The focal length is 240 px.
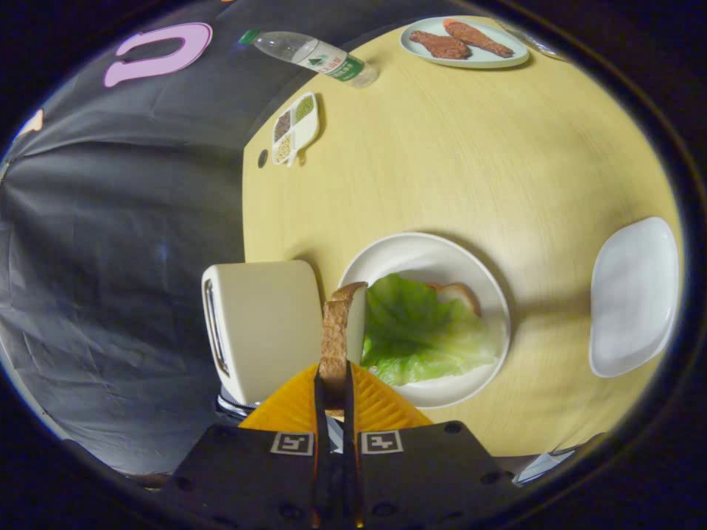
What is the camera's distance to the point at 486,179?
202mm

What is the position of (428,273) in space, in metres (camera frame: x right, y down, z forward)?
(0.080, 0.010, 0.248)

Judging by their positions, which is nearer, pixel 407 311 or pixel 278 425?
pixel 278 425

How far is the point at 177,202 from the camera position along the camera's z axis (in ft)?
2.083

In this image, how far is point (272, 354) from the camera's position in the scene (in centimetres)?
28.7

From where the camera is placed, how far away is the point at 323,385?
0.367 ft

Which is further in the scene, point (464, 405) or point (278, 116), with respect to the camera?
point (278, 116)

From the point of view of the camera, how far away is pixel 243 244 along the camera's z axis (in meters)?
0.798

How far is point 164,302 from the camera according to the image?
0.617m

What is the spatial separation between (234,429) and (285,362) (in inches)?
10.25

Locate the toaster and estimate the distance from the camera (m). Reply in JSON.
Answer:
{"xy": [261, 327], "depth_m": 0.285}

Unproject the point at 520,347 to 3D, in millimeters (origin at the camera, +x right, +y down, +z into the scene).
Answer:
(166, 89, 183)

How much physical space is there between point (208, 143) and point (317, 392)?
900 millimetres

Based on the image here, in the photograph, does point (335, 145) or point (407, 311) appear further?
point (335, 145)

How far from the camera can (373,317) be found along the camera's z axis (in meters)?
0.224

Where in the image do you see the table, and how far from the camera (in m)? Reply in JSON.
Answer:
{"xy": [450, 162], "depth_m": 0.227}

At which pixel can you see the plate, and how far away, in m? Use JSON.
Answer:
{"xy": [420, 258], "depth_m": 0.254}

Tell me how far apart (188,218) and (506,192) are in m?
0.855

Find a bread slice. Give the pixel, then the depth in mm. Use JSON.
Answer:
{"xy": [341, 335], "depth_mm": 130}

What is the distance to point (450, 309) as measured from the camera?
21.6 cm

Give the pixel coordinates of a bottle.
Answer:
(309, 53)

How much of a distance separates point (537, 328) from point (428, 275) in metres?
0.135

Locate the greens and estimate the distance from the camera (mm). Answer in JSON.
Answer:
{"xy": [423, 331], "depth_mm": 215}
